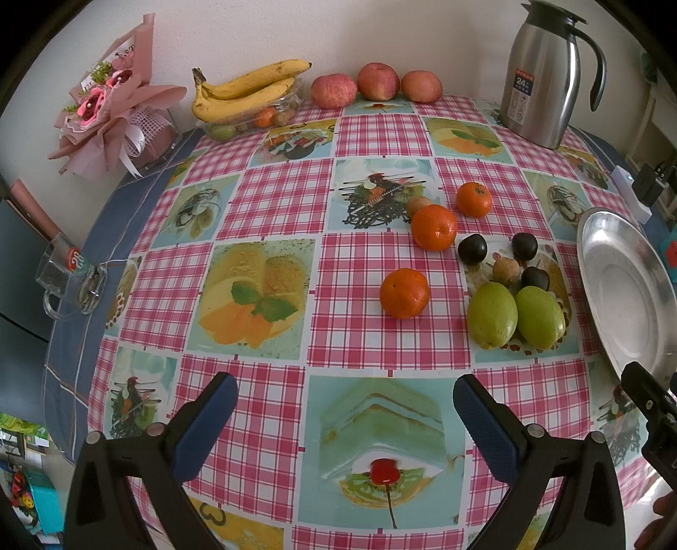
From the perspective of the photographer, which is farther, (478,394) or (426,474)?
(426,474)

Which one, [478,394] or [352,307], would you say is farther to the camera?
[352,307]

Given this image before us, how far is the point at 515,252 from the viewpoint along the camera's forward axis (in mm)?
200

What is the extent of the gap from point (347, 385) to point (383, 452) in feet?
0.18

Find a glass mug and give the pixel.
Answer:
(70, 275)

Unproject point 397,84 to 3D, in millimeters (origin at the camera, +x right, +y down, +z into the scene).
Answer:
(96, -374, 333)

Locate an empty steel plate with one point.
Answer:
(622,288)

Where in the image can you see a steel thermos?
(544, 74)

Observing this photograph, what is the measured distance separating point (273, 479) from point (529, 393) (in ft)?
0.66

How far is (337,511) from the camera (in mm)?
135

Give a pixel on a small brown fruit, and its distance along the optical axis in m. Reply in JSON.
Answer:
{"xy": [506, 271], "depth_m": 0.179}

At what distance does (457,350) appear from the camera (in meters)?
0.18

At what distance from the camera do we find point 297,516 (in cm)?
13.5

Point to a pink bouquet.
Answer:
(109, 118)

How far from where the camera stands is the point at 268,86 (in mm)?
312

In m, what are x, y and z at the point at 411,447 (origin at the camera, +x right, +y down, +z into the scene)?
(0.046, 0.101, 0.151)

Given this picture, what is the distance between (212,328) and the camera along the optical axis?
8.33 inches

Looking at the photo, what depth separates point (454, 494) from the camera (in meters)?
0.13

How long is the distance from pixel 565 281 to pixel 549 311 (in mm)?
83

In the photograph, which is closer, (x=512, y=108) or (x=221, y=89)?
(x=512, y=108)

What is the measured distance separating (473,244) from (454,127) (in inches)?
9.51

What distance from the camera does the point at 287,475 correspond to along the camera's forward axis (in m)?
0.15

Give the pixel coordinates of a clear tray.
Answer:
(243, 126)
